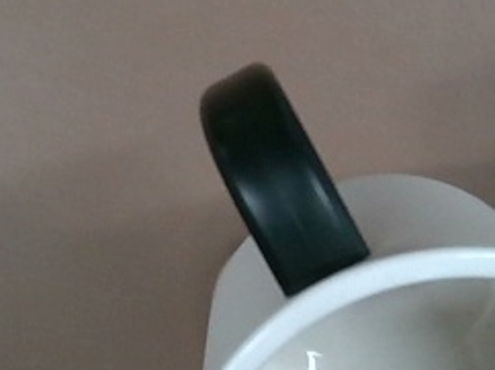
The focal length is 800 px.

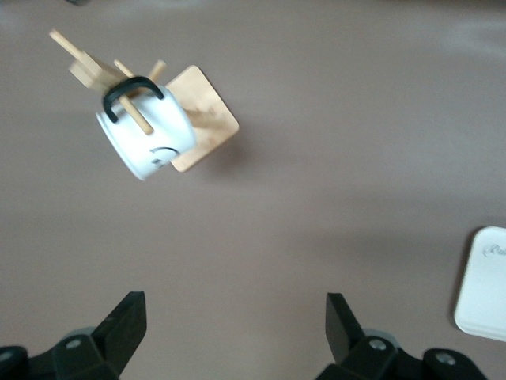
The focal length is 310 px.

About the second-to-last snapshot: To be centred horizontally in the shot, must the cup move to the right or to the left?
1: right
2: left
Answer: 2
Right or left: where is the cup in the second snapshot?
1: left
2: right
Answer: 1
